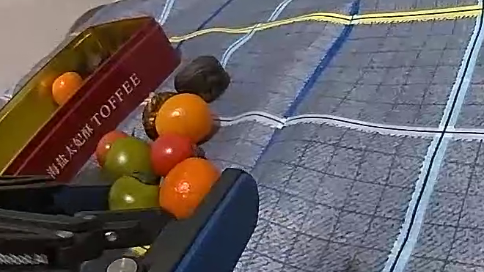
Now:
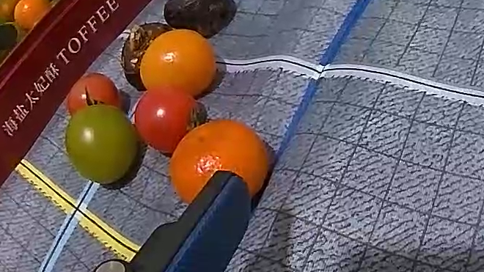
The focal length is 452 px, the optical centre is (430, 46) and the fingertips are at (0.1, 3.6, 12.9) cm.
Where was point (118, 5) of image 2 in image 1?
[139, 81]
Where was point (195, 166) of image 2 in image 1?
[176, 188]
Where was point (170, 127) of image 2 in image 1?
[174, 161]
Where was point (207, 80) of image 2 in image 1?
[205, 130]
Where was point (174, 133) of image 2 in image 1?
[177, 166]
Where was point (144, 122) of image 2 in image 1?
[156, 159]
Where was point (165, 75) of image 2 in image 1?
[173, 126]
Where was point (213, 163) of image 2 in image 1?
[184, 186]
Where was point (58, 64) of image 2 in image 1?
[92, 125]
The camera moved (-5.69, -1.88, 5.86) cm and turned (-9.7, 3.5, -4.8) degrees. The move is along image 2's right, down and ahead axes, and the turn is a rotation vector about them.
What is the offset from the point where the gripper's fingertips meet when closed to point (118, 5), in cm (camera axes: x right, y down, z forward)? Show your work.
In image 1: (139, 81)
Lens distortion: too large to triangulate
Estimated depth ≈ 25.8 cm
Right of the camera ≈ -21.6 cm
Down from the camera ≈ -2.9 cm
Offset = (right, down, depth) - fingertips = (-21.6, -2.9, 25.8) - (0.1, 3.6, 12.9) = (-21.7, -6.5, 12.9) cm
Between the fingers? no
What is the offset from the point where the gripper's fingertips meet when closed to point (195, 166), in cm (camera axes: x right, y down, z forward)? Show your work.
In image 1: (176, 188)
Lens distortion: too large to triangulate
Estimated depth ≈ 13.8 cm
Right of the camera ≈ -8.2 cm
Down from the camera ≈ 4.1 cm
Offset = (right, down, depth) - fingertips = (-8.2, 4.1, 13.8) - (0.1, 3.6, 12.9) = (-8.3, 0.5, 0.9) cm
Between the fingers? no
